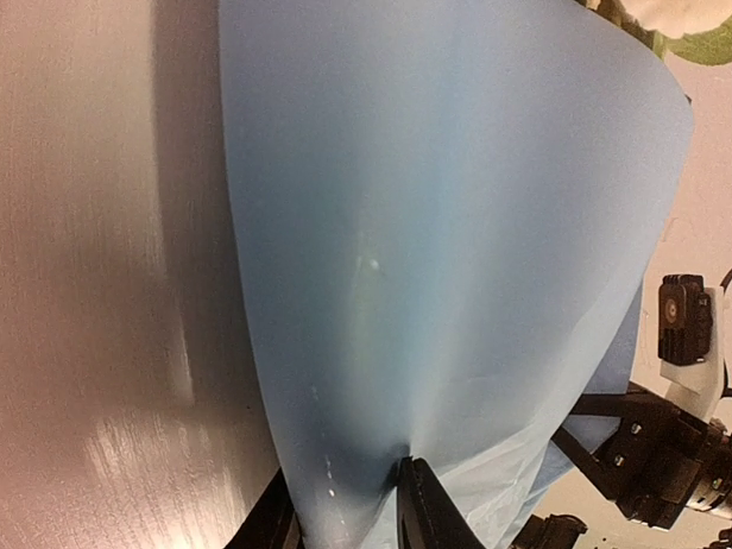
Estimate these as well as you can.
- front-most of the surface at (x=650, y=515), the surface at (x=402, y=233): surface at (x=402, y=233)
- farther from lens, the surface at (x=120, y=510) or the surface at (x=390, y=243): surface at (x=390, y=243)
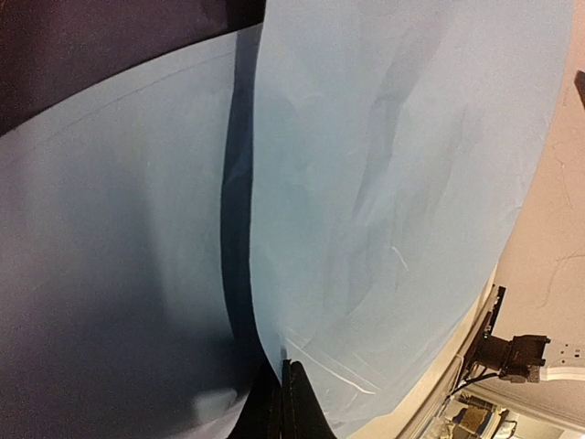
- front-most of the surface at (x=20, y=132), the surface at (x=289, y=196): surface at (x=20, y=132)
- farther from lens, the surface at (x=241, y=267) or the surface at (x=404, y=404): surface at (x=404, y=404)
